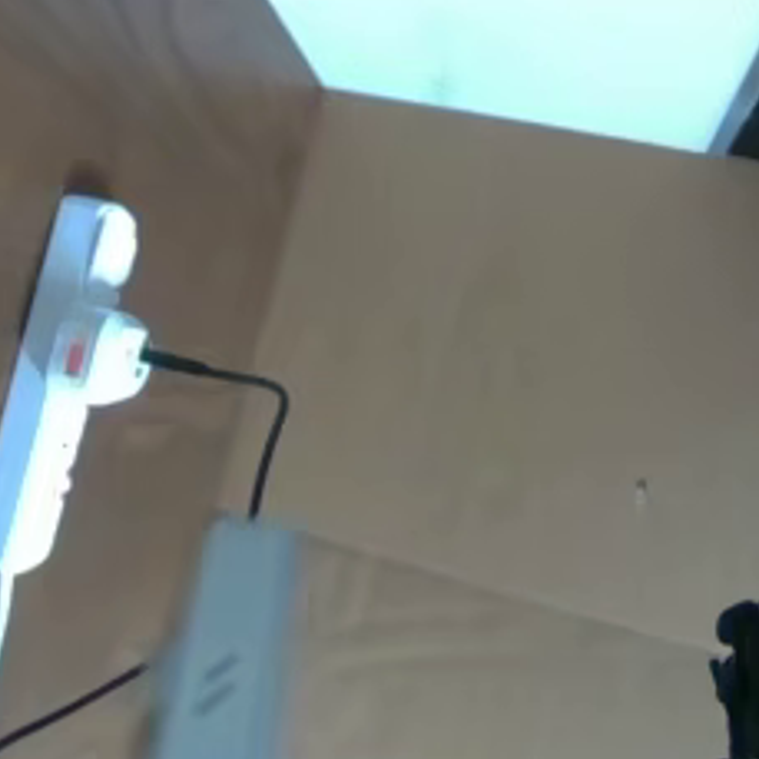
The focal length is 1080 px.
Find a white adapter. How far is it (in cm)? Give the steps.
Pixel: (84, 343)
Edge pixels: (29, 567), (122, 211)
Span in the image = √((122 - 29)² + (567 - 211)²) = 368 px
True span ≈ 20.7 cm
Depth = focal length · true span / span in the image = 1080 · 20.7 / 368 = 60.8 cm
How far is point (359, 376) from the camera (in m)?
0.99
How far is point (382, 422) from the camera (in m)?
0.98
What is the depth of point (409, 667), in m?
0.93
